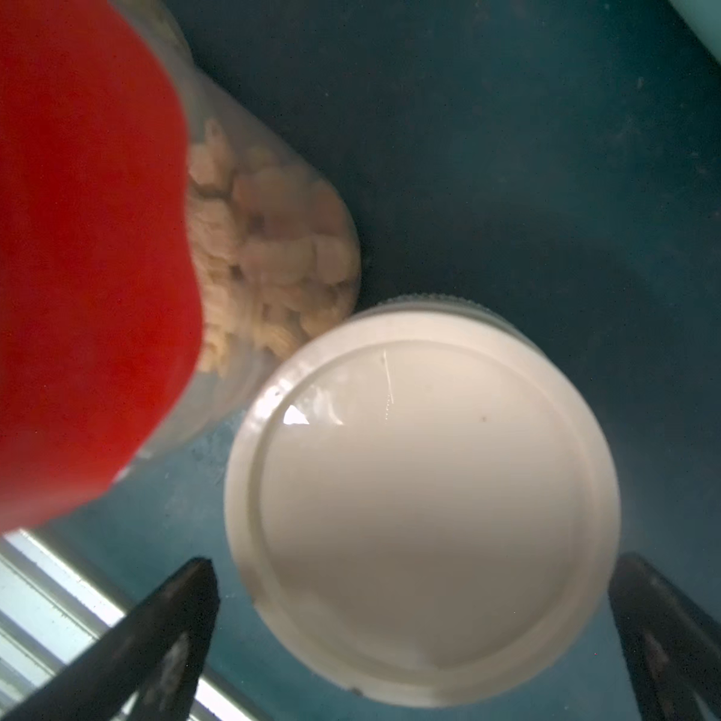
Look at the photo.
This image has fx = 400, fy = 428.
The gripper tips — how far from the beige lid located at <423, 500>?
Roughly 2.8 centimeters
